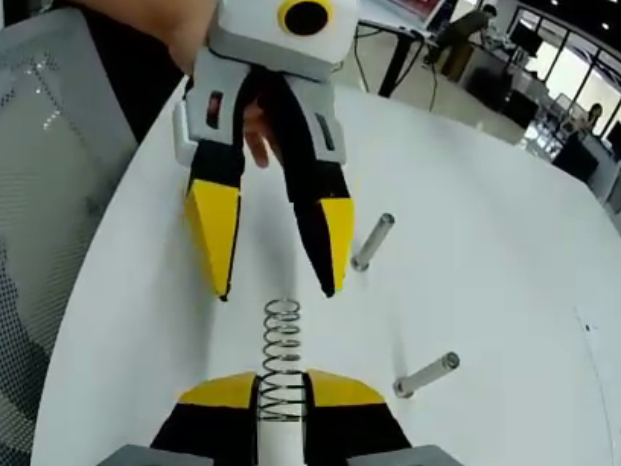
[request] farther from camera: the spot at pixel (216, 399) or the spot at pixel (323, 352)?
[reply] the spot at pixel (323, 352)
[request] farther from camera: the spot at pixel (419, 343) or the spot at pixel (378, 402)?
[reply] the spot at pixel (419, 343)
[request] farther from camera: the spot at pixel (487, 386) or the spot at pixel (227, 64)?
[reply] the spot at pixel (487, 386)
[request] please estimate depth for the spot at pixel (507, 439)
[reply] roughly 7.6 inches
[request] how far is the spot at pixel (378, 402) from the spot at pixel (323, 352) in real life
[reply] roughly 5.3 inches
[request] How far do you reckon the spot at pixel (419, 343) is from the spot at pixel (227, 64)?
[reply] roughly 9.4 inches
